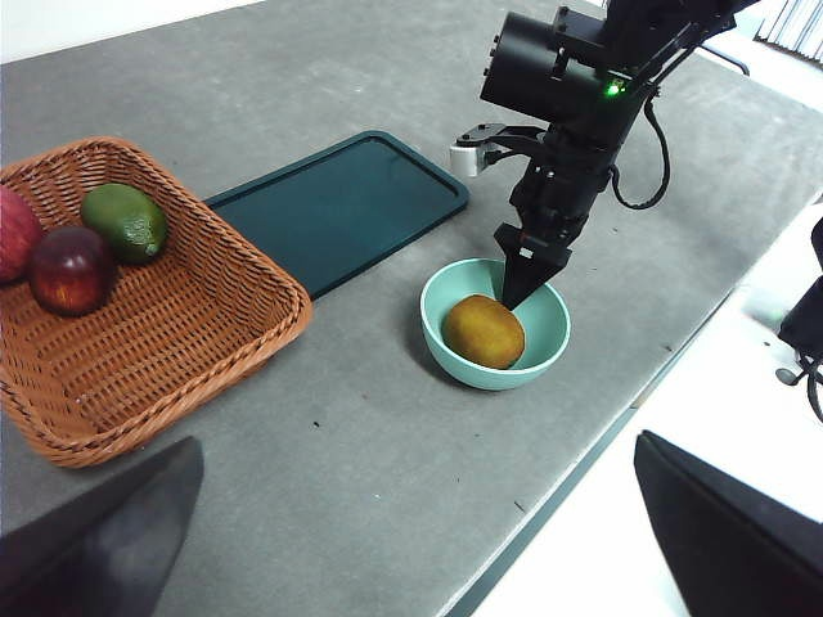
### Where does the pale teal bowl at pixel (542, 314) sit, left or right, with respect to the gripper? Tell me briefly.
The answer is right.

### What is the projected distance from the fingertips to the fruit at pixel (118, 211) along the approach direction? I need it in m. Roughly is fine. Tell me briefly.
Still 0.36 m.

### Is the pale teal bowl at pixel (542, 314) beyond where the jaws end up after a 0.2 m advance along their pointing direction?
Yes

### How big is the sideways gap from the hand to the fruit at pixel (118, 211), and which way? I need it in m. Roughly is fine. Tell me briefly.
Probably 0.24 m left.

